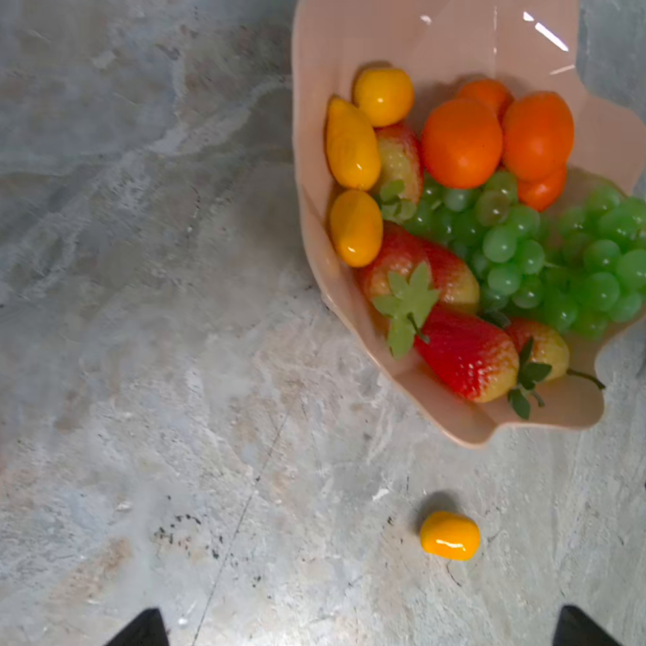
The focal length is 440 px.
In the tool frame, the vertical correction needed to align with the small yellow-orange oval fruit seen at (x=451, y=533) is 0.106 m down.
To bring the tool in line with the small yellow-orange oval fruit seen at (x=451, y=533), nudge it right.
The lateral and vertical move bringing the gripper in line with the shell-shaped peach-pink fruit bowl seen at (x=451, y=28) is 0.051 m to the right and 0.140 m up.
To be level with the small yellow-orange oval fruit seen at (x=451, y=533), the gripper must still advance 0.128 m.
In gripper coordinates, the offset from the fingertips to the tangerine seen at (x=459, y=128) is 0.050 m to the right, 0.092 m up and 0.189 m forward.
